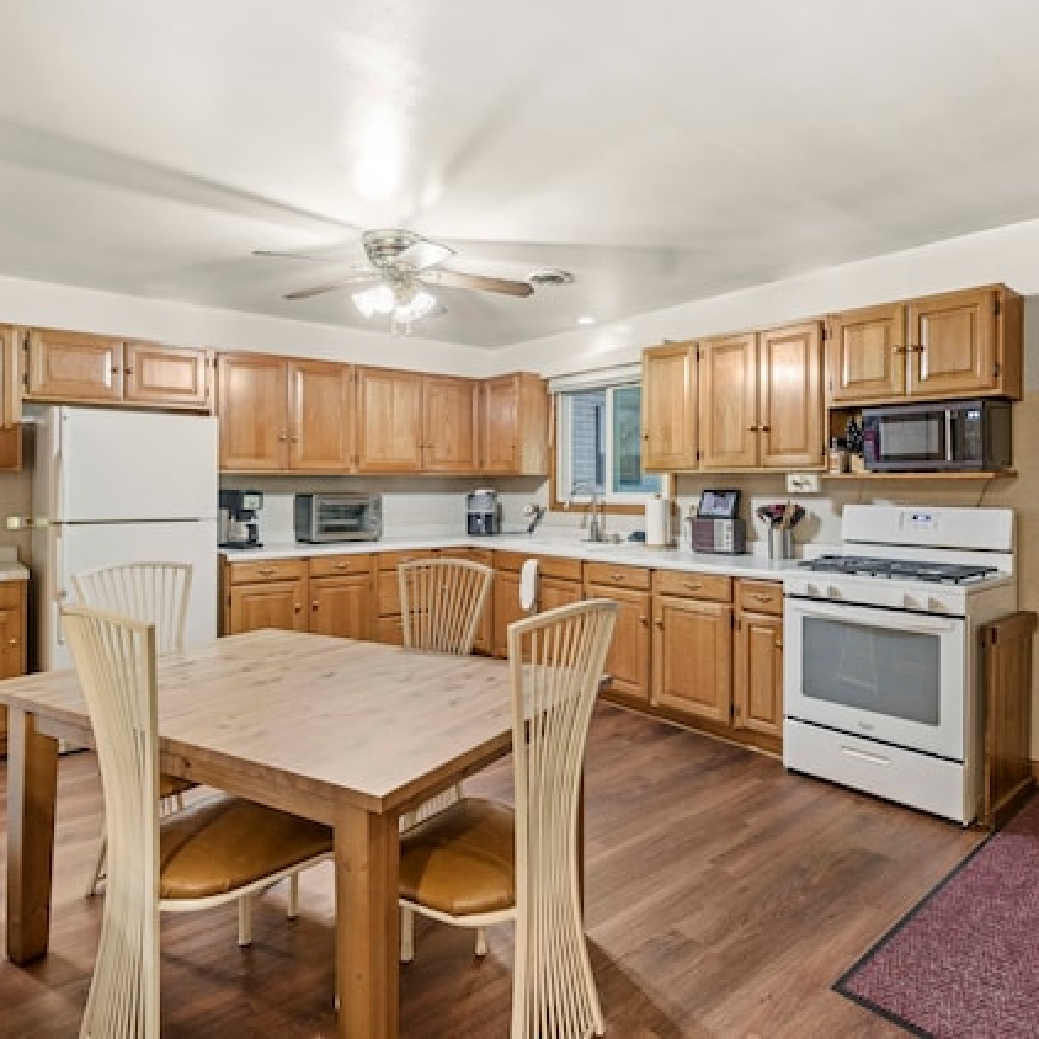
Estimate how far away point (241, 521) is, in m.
4.734
